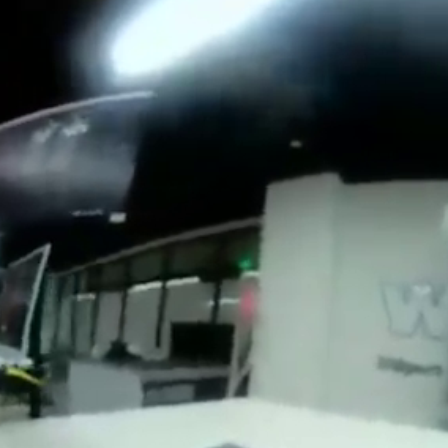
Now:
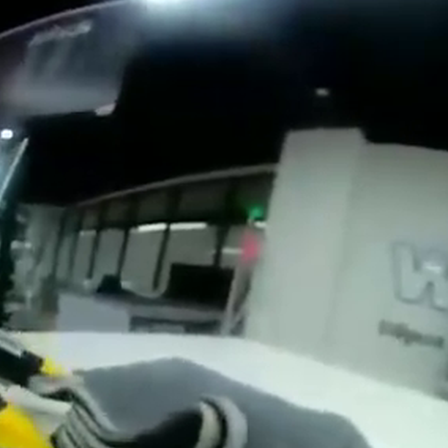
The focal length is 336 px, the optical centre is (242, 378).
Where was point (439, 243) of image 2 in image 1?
[423, 274]
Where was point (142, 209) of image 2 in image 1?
[136, 269]
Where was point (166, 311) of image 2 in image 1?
[175, 373]
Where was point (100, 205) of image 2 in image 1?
[95, 269]
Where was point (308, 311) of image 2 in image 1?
[308, 358]
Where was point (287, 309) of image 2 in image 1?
[288, 358]
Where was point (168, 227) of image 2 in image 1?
[163, 286]
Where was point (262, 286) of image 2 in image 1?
[262, 340]
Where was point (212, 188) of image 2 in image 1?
[201, 244]
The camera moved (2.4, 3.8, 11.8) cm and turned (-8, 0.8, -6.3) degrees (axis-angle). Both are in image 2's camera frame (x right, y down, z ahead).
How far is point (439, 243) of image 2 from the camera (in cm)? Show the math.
Same point in image 1: (423, 274)
Lens distortion: too large to triangulate
Depth: about 204.1 cm
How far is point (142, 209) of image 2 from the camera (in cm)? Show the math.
Same point in image 1: (136, 269)
Lens distortion: too large to triangulate
Depth: about 420.9 cm
